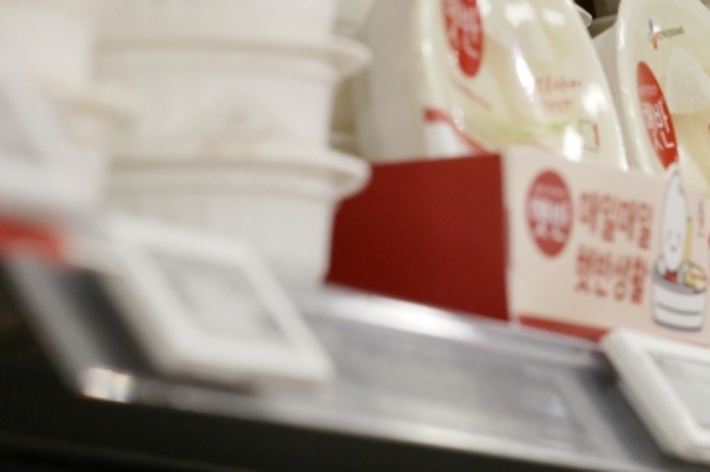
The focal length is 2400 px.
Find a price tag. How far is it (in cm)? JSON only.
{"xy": [209, 307], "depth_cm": 73.9}
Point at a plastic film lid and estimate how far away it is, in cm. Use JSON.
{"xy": [506, 48], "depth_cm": 95.7}
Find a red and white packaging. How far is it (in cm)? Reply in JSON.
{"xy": [616, 262], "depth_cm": 90.3}
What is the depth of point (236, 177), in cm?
79.7
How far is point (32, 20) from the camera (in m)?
0.741
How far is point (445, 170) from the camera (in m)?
0.878
